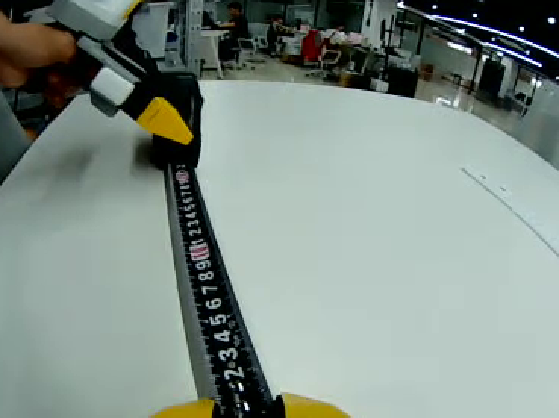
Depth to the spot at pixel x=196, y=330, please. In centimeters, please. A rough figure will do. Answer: 14cm
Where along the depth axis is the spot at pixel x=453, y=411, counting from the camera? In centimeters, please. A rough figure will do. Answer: 13cm
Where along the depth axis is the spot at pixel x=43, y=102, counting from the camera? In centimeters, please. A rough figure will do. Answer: 88cm
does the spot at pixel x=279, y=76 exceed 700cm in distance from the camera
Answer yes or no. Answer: No
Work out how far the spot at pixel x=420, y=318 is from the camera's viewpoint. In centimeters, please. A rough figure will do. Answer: 18cm
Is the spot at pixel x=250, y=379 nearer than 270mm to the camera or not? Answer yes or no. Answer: Yes
